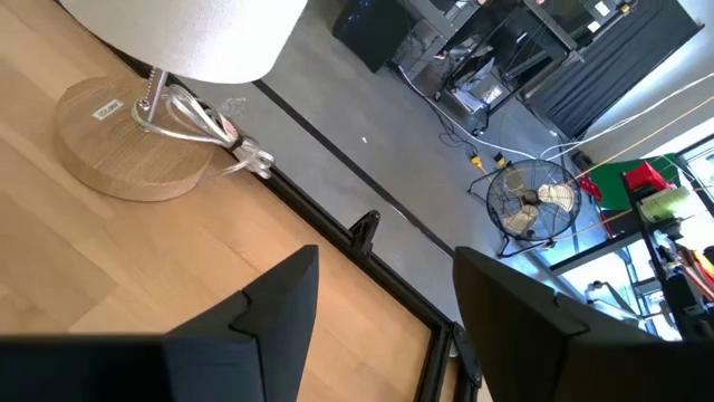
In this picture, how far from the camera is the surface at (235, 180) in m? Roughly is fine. About 0.4 m
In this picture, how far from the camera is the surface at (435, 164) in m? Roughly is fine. About 2.6 m
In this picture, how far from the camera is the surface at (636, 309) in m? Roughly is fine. About 2.9 m
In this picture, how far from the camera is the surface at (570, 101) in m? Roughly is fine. About 4.7 m
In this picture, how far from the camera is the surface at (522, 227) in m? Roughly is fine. About 2.3 m
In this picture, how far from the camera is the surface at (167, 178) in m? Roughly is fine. About 0.3 m
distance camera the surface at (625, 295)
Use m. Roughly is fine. About 3.0 m
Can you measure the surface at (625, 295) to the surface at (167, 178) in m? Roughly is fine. About 3.7 m
